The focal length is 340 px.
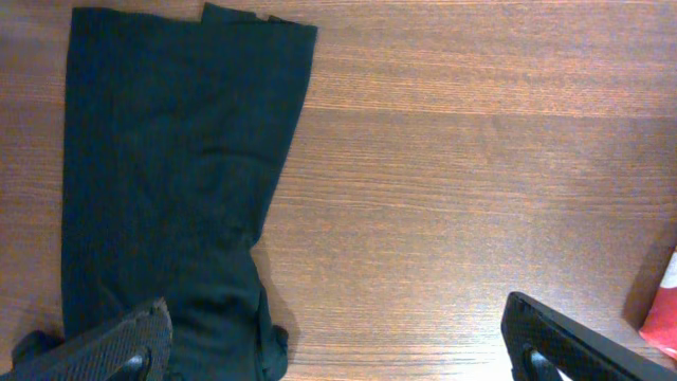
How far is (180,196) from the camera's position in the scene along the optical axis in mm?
358

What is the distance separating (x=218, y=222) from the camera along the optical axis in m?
0.356

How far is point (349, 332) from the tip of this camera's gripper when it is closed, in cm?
28.2

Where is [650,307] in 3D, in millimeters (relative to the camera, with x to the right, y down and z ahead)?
(320, 120, 350)

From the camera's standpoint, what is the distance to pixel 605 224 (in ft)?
1.166

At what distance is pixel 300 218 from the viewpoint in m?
0.361

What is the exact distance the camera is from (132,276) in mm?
352

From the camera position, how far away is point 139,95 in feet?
1.196

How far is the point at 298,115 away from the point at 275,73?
0.169 ft

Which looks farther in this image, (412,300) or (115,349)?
(412,300)

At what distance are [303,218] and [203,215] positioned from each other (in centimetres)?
10.3

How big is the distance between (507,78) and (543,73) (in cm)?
3.9

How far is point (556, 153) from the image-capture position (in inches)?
14.15

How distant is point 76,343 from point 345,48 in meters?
0.358

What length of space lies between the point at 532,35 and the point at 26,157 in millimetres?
562

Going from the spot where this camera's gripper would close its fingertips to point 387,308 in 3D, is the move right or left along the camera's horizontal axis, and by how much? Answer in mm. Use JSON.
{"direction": "right", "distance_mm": 51}

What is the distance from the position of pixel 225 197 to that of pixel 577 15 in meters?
0.422

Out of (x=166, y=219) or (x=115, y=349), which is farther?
(x=166, y=219)

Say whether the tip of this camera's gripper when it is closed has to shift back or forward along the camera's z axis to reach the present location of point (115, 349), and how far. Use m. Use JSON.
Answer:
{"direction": "back", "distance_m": 0.023}

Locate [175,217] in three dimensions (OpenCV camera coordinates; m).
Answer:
(-0.171, 0.028, 0.357)

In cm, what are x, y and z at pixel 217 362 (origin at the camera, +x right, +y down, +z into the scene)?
(-12.2, 17.1, 34.0)

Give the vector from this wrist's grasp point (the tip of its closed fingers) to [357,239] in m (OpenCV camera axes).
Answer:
(0.019, 0.017, 0.263)

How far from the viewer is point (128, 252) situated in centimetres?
35.4

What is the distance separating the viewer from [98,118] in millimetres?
364
